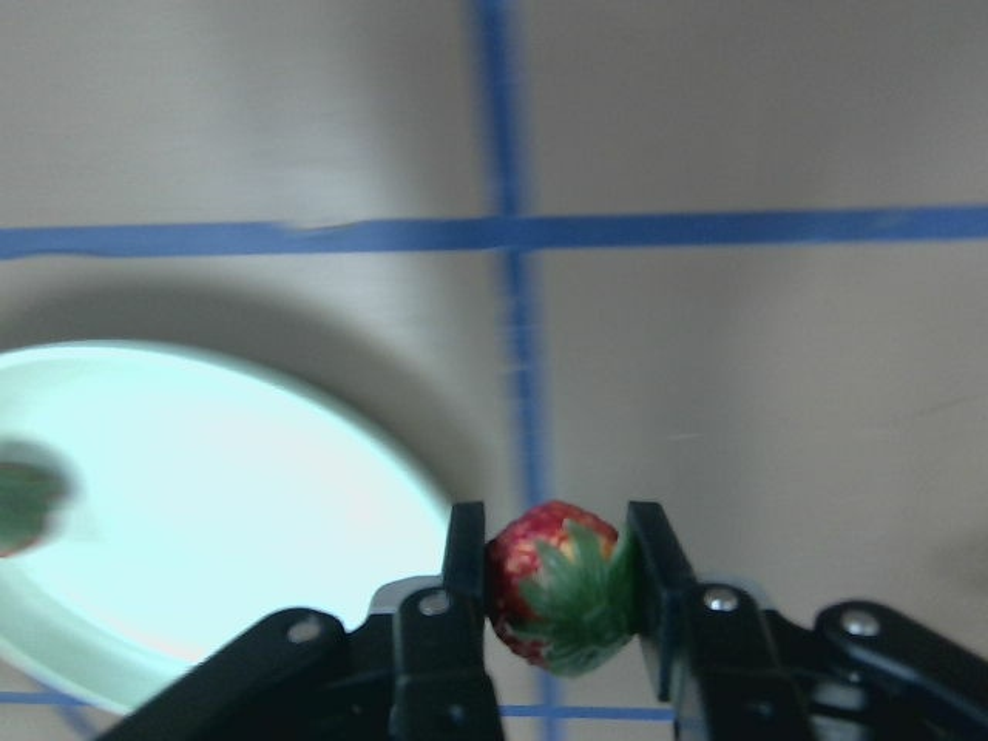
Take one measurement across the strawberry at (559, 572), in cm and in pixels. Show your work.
Real size ≈ 3.2 cm
Opposite edges: (556, 500), (564, 674)
Size in the image = √((564 − 556)² + (674 − 500)²) = 174 px
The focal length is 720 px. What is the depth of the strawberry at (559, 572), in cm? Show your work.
Depth = focal length × real size / size in the image = 720 × 3.2 / 174 = 13.2 cm
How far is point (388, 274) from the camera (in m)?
0.203
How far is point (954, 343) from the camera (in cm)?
20.8
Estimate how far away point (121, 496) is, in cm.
25.0
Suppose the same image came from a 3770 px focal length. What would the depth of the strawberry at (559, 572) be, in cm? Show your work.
Depth = focal length × real size / size in the image = 3770 × 3.2 / 174 = 69.3 cm
